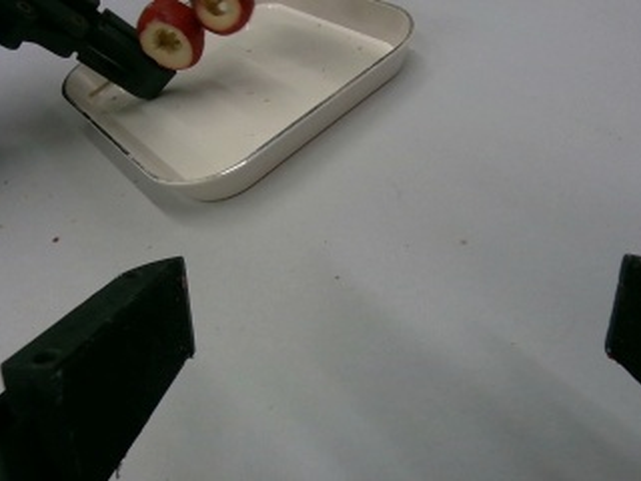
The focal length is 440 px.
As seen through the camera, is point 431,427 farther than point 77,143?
No

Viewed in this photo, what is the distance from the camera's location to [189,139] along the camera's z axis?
218 mm

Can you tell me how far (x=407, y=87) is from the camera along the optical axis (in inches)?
8.33

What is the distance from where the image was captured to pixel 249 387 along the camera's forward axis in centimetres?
13.8

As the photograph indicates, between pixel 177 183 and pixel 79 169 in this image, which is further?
pixel 79 169

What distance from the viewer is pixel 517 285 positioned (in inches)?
5.42

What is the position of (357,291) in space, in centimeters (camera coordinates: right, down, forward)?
(1.3, 1.8, 15.0)

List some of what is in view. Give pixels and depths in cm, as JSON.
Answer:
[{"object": "skewered fruit", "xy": [171, 33], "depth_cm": 21.0}, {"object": "tray", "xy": [265, 101], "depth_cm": 22.3}]

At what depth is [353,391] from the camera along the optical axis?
13.0cm

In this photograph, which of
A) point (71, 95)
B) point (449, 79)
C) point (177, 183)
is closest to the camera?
point (177, 183)

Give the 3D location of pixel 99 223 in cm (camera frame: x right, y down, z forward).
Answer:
(-9.6, -0.7, 19.9)

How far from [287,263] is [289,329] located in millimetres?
27

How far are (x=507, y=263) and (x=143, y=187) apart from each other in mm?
162

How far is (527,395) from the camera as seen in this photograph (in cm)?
11.8

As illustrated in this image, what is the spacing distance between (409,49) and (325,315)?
0.524 feet

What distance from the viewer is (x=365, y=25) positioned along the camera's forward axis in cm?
23.9

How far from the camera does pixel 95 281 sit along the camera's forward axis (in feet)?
0.588

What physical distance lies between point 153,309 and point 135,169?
0.156 metres
